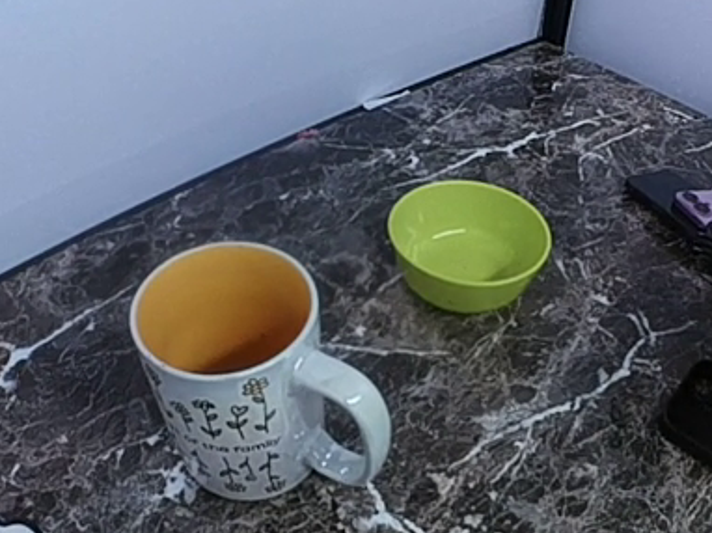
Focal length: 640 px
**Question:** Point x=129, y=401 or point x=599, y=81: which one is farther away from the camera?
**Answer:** Point x=599, y=81.

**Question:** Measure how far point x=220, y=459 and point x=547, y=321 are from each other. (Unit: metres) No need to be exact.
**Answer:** 0.25 meters.

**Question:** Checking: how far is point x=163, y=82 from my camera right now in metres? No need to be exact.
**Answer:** 0.52 meters.

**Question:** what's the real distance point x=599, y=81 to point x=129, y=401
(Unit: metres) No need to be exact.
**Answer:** 0.65 meters.

